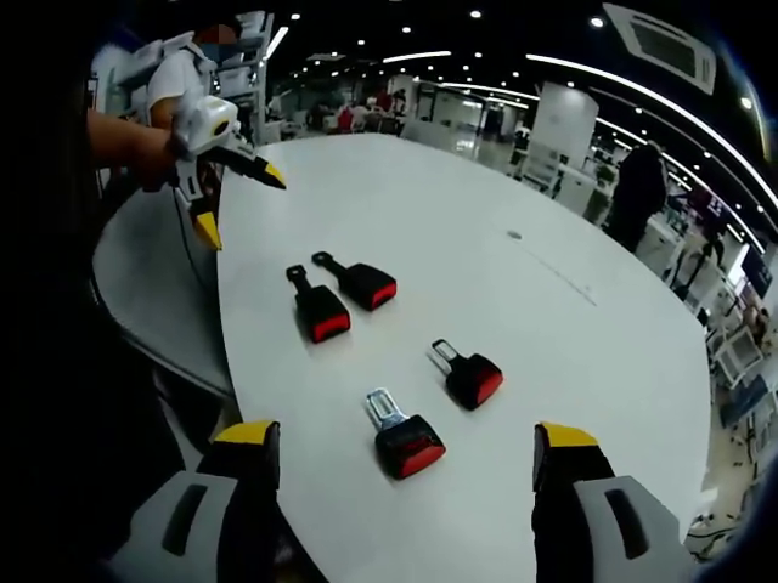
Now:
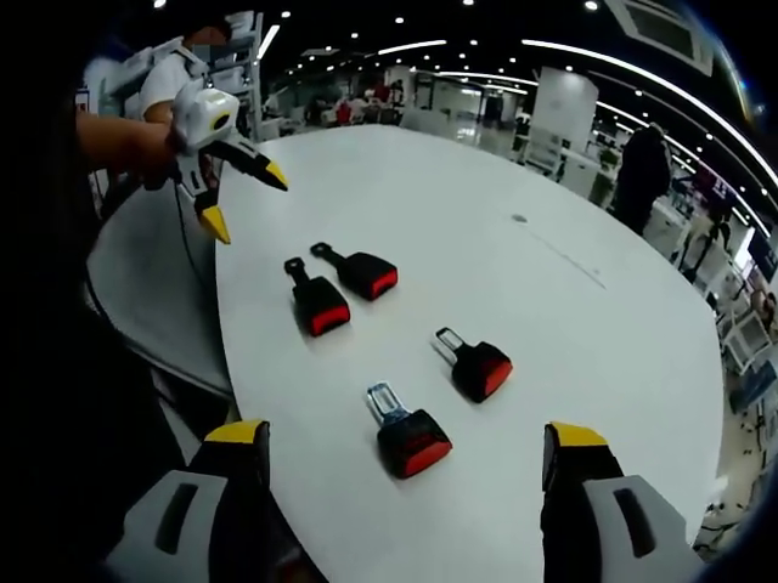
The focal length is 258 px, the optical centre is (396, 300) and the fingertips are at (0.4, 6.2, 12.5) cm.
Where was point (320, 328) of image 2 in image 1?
[321, 335]
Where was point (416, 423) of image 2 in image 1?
[412, 427]
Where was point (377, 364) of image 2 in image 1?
[375, 372]
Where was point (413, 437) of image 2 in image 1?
[410, 441]
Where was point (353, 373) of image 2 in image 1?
[352, 379]
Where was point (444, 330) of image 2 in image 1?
[439, 342]
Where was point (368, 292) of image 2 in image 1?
[368, 302]
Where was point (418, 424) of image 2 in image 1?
[414, 429]
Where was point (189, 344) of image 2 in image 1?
[188, 342]
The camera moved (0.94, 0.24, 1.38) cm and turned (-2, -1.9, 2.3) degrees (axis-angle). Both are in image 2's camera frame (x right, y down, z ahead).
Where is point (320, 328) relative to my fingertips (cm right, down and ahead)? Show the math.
Same point in image 1: (321, 335)
Lens distortion: small
Without the rotation = (321, 335) rotated by (2, 1.9, -2.3) degrees = (332, 328)
Shift in x = 332 - 320 = 12 px
Pixels from centre = 332 - 396 = -64 px
Depth = (focal length * move right - pixels from centre * move ahead) / shift = (258 * 0.94 - (-64) * 1.38) / 12 = (242.52 - (-88.32)) / 12 = 330.84 / 12 = 27.6 cm
Right of the camera ≈ -8.4 cm
Down from the camera ≈ 3.1 cm
From the fingertips = (right, down, depth) - fingertips = (-8.4, 3.1, 27.6) - (0.4, 6.2, 12.5) = (-8.8, -3.1, 15.1) cm
Between the fingers? no
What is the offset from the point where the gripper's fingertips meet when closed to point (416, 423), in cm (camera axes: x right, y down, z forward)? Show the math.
Same point in image 1: (412, 427)
Lens distortion: small
Without the rotation = (412, 427) rotated by (2, 1.9, -2.3) degrees = (425, 415)
Shift in x = 425 - 416 = 9 px, too small to triangulate
Depth by eye ≈ 19.3 cm
Right of the camera ≈ 1.6 cm
Down from the camera ≈ 10.0 cm
From the fingertips = (right, down, depth) - fingertips = (1.6, 10.0, 19.3) - (0.4, 6.2, 12.5) = (1.2, 3.8, 6.8) cm
Between the fingers? no
